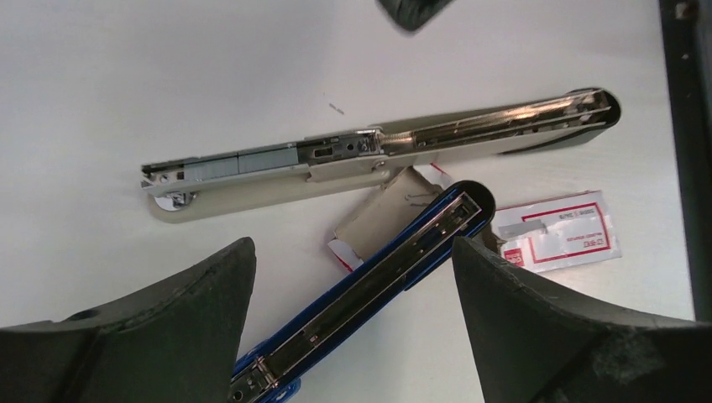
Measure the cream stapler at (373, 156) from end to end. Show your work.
Physical size ≈ 27.9 cm
Edge pixels: (149, 195), (619, 115)
Apparent size = sqrt((619 - 149)^2 + (195 - 115)^2) = 477 px
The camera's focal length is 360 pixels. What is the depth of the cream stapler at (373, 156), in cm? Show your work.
Distance from the camera = focal length * physical size / apparent size = 360 * 27.9 / 477 = 21.1 cm
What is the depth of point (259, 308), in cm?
20.7
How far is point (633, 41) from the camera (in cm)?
25.1
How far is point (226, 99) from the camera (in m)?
0.25
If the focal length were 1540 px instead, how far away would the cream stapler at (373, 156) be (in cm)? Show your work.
Distance from the camera = focal length * physical size / apparent size = 1540 * 27.9 / 477 = 90.1 cm
